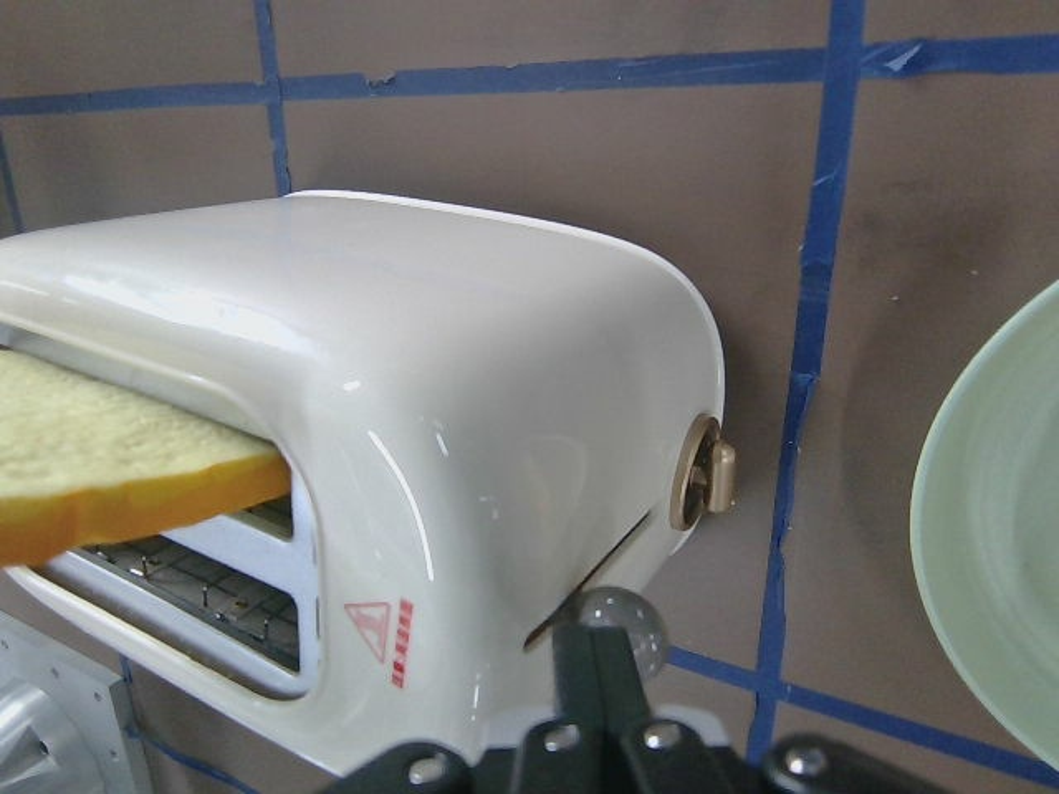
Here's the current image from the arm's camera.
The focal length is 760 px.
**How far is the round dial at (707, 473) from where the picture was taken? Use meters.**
It's 0.250 meters away.

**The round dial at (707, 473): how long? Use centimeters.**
About 3.6 centimeters, I think.

